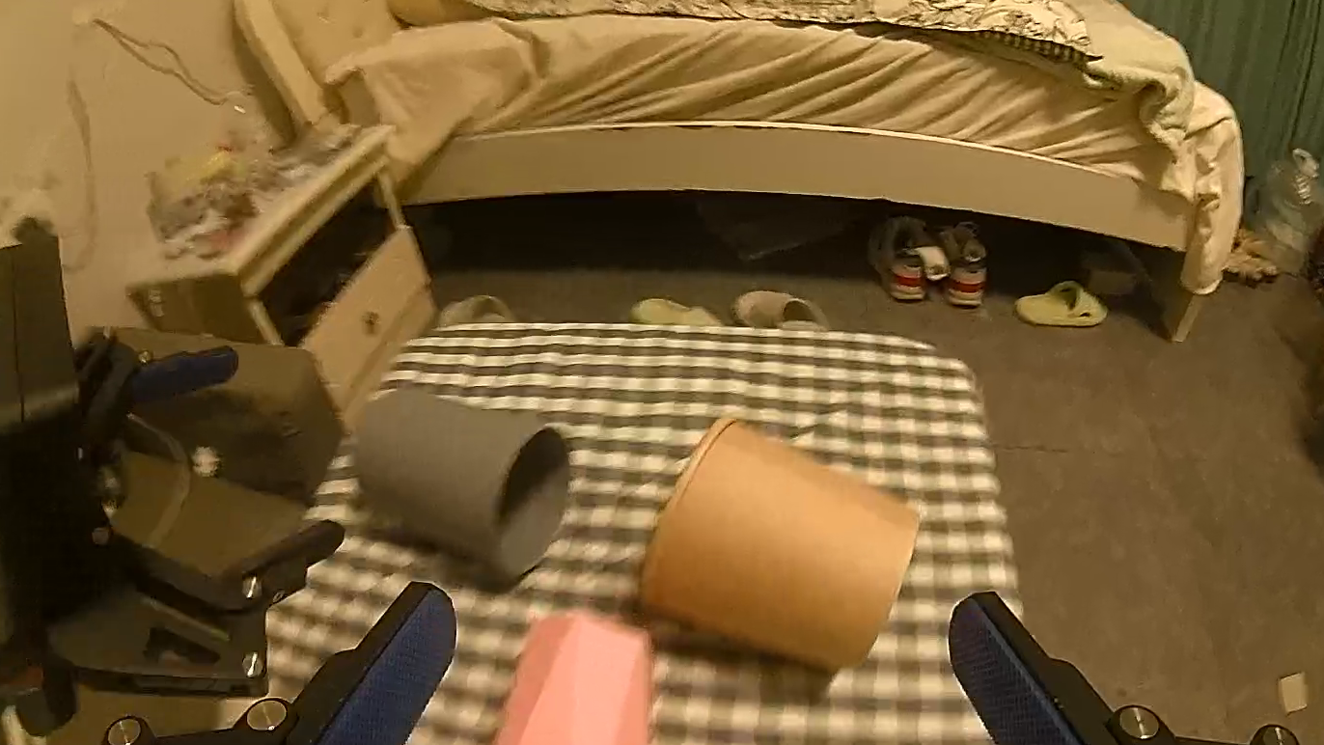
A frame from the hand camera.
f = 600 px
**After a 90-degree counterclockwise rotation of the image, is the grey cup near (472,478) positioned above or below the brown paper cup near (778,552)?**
Below.

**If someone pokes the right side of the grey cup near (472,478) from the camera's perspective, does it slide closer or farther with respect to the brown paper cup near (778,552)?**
Farther.

